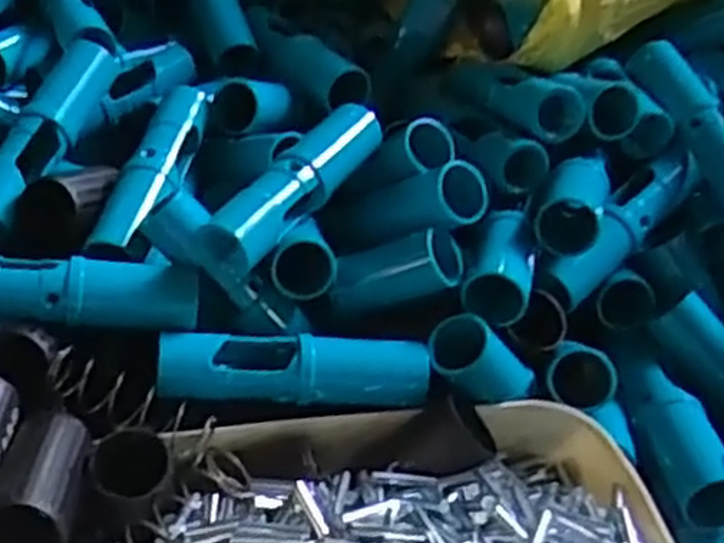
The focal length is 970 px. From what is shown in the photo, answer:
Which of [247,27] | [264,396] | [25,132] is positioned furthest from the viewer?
[247,27]

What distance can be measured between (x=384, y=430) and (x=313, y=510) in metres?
0.060

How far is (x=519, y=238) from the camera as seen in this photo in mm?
469

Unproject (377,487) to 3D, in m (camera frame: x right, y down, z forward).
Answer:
(0.006, 0.090, 0.405)

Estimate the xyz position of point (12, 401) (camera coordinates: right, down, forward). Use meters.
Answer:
(-0.145, 0.054, 0.390)

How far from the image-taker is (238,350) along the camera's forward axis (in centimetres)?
42.9

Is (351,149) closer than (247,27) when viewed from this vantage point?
Yes

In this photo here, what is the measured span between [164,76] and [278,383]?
0.230 metres

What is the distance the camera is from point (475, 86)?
560 mm

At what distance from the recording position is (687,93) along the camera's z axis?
0.543m

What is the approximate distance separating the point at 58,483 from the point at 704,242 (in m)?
0.355

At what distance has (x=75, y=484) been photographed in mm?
365

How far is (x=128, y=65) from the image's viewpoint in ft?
1.853

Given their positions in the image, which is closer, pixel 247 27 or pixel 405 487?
pixel 405 487

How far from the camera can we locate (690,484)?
433mm

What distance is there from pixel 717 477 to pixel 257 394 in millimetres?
199

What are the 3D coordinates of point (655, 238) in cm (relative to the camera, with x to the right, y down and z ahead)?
(15.2, -1.7, 52.0)

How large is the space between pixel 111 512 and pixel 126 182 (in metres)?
0.168

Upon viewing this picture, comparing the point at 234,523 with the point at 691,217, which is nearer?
the point at 234,523

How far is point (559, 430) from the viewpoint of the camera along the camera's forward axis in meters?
0.462

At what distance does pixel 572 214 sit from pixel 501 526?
0.191 m

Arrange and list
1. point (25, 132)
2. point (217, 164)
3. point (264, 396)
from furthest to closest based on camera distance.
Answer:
point (217, 164) > point (25, 132) > point (264, 396)

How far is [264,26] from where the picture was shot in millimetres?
587
